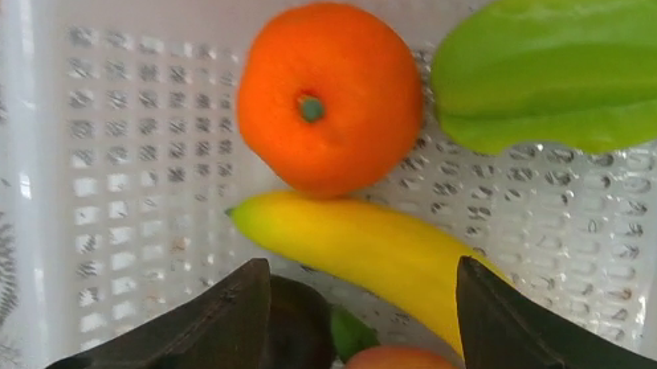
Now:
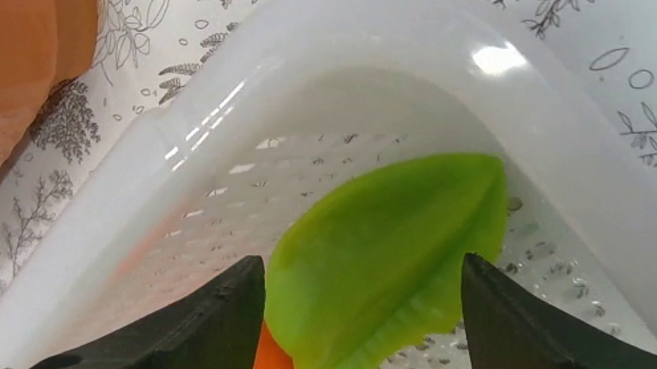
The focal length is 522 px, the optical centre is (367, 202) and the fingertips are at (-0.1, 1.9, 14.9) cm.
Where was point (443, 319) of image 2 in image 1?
[606, 142]
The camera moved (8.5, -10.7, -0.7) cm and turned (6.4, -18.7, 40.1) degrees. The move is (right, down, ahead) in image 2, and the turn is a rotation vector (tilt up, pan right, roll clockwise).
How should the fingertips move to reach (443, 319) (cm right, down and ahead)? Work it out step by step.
Same point in image 1: (606, 142)
Lens distortion: small
With the camera's turn undone = (606, 142) rotated by (-6.4, 18.7, -40.1) degrees = (729, -39)
Parallax in y = -39 − 319 = -358 px
Pixels from centre = -39 − 202 = -241 px
Depth = (focal length × move down − pixels from centre × move ahead) / parallax = (522 × (-10.7) − (-241) × (-0.7)) / (-358) = (-5585.4 − 168.7) / (-358) = -5754.1 / (-358) = 16.1 cm
Right of the camera = (x − centre x) × depth / focal length = (443 − 367) × 16.1 / 522 = 2.3 cm
Down from the camera = (y − centre y) × depth / focal length = (319 − 202) × 16.1 / 522 = 3.6 cm
Offset = (right, down, depth) − fingertips = (2.3, 3.6, 16.1) − (-0.1, 1.9, 14.9) = (2.4, 1.7, 1.2) cm
Between the fingers? no
